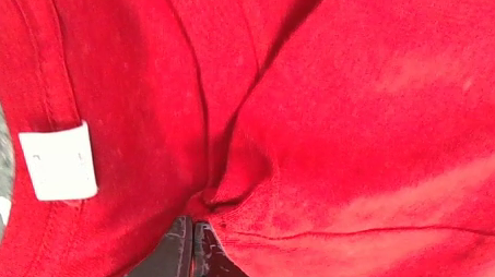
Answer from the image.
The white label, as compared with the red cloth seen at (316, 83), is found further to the left in the image.
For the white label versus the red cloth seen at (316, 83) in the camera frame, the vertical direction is down.
